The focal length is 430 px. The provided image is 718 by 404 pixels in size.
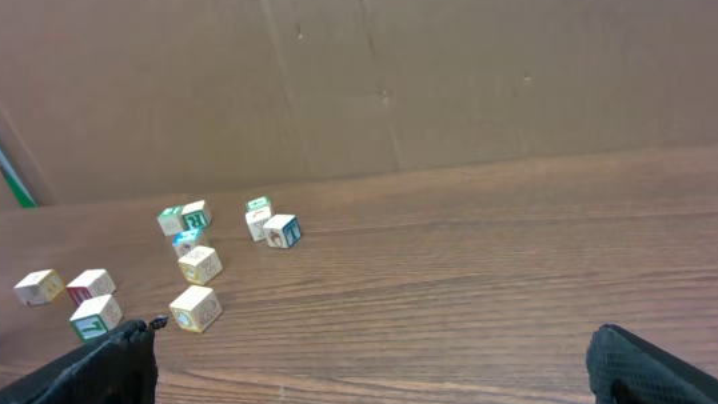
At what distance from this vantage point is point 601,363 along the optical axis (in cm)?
9.0

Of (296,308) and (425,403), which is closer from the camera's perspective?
(425,403)

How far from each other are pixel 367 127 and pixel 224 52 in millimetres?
242

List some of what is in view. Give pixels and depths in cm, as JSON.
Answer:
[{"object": "brown cardboard wall", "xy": [386, 56], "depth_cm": 57.5}]

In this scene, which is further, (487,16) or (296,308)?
(487,16)

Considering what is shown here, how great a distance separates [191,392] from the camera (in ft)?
1.16

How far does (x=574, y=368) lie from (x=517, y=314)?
6.3 centimetres

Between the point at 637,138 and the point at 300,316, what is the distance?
0.47 metres

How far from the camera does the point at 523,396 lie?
27.8 centimetres

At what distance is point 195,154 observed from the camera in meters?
0.77

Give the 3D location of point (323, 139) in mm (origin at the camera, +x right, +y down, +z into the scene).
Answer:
(-53, -96, 664)

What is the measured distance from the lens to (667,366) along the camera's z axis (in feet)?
0.23

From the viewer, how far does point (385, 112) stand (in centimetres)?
61.3

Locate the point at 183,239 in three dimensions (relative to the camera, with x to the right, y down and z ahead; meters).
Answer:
(-0.212, 0.045, 0.539)

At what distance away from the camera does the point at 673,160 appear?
49.0cm

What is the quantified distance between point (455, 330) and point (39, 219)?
0.85m

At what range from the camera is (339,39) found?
58.1 cm

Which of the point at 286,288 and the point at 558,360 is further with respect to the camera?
the point at 286,288
